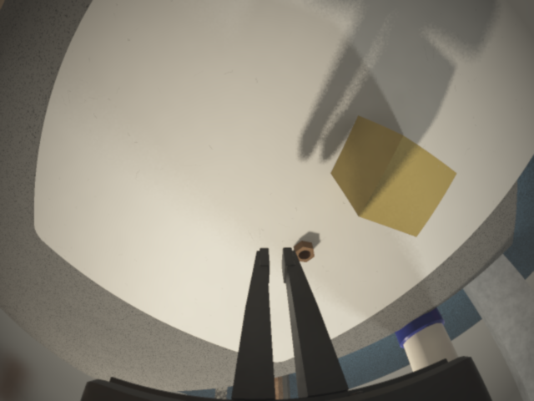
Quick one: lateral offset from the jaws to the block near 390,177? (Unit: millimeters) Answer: Around 54 mm right.
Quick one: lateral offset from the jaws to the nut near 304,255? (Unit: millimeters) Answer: Around 29 mm right.
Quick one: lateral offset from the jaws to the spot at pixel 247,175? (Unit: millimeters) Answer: Around 17 mm left.
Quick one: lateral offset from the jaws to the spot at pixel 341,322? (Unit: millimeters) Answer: Around 94 mm right.
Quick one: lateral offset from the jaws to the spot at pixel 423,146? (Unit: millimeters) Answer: Around 119 mm right.
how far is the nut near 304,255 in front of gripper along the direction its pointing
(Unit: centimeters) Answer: About 4.2 cm.
